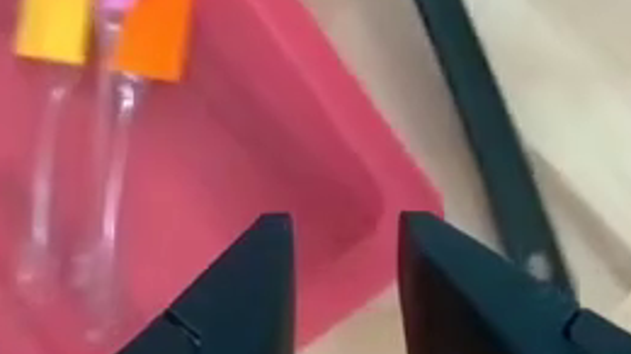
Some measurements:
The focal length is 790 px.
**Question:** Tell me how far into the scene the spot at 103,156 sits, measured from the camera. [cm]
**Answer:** ~35.0 cm

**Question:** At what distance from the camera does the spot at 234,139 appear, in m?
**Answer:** ~0.352 m

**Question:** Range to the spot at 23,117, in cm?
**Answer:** ~34.8 cm

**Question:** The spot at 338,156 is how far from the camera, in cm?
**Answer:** ~35.4 cm

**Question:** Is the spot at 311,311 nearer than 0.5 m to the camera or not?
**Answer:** yes

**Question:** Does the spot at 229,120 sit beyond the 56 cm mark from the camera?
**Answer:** no

